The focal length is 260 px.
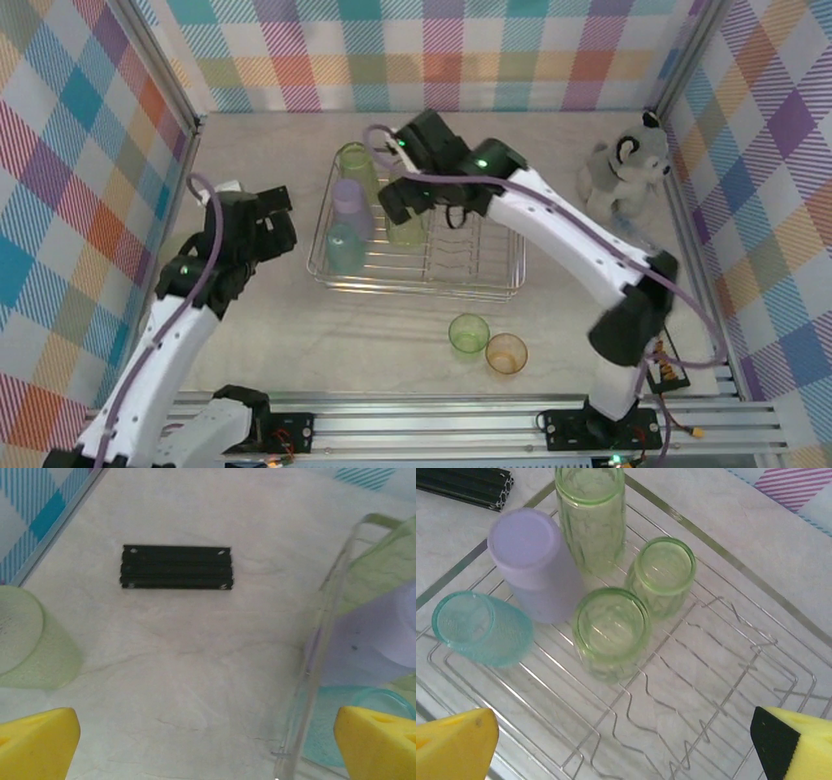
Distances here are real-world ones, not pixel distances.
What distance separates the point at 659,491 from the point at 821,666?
0.369m

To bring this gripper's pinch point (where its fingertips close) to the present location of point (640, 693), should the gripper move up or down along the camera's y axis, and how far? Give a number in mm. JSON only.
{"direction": "down", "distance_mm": 57}

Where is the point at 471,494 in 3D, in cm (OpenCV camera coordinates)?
(-21.7, -18.9, 36.6)

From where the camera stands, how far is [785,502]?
438 mm

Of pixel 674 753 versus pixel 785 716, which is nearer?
pixel 785 716

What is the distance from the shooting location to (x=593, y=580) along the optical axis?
14.64 inches

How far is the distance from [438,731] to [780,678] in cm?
41.0

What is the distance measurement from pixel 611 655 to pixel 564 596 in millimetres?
115

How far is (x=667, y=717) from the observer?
340mm

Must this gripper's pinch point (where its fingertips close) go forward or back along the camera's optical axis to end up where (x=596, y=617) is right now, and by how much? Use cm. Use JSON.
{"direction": "forward", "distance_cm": 10.0}

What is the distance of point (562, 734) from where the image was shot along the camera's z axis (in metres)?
0.322

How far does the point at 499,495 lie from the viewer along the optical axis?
1.207ft

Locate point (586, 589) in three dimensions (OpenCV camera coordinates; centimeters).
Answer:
(-4.9, -5.1, 36.4)

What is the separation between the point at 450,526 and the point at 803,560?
21.70 inches

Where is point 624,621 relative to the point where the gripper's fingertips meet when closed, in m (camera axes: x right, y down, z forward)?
(0.001, -0.037, 0.100)

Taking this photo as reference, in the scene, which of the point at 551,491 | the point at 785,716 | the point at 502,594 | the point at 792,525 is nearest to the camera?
the point at 785,716

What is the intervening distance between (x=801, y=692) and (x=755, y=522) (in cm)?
27.6

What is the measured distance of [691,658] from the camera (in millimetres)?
360

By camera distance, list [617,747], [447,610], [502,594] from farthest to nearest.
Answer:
1. [502,594]
2. [617,747]
3. [447,610]

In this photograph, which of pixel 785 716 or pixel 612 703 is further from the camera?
pixel 612 703

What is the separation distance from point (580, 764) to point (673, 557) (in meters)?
0.269

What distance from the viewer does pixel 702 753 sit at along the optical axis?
334mm

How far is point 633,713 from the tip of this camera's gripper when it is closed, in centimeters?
25.8

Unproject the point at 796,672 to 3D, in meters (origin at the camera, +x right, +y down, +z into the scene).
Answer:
(0.257, 0.070, 0.371)

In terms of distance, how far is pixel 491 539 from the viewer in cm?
20.8

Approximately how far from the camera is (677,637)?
1.197ft
